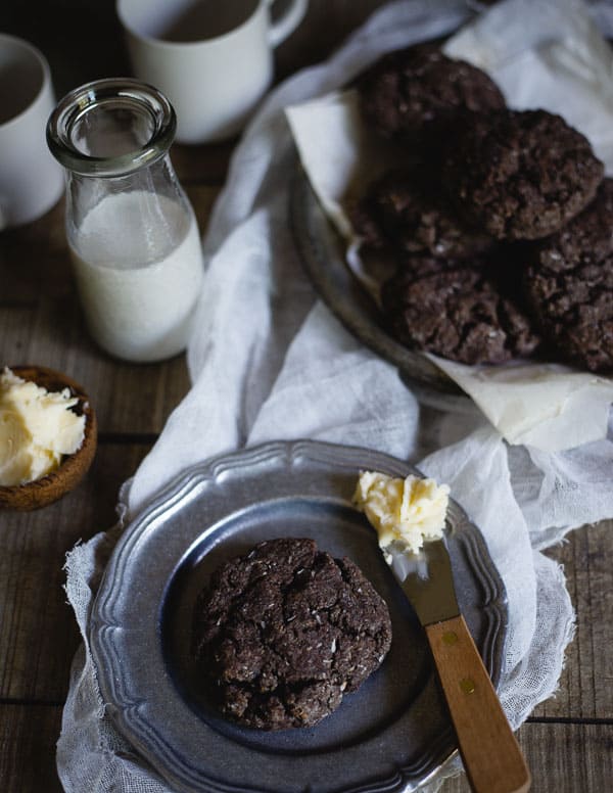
- Does the butter on knife at (403, 510) have a width larger than 2.6 cm? (yes/no)
- Yes
- gripper aperture needed for the glass milk bottle? Use a full sentence.
- To fit around the glass milk bottle, the fingers should spread 5.5 cm.
- The bottle rim: how wide? Use a full sentence.
- To grasp the bottle rim, the gripper must open about 5.5 cm.
- I'm curious how wide the chocolate cookie at (287, 635) is. Use a full sentence.
- The real width of the chocolate cookie at (287, 635) is roughly 7.7 cm.
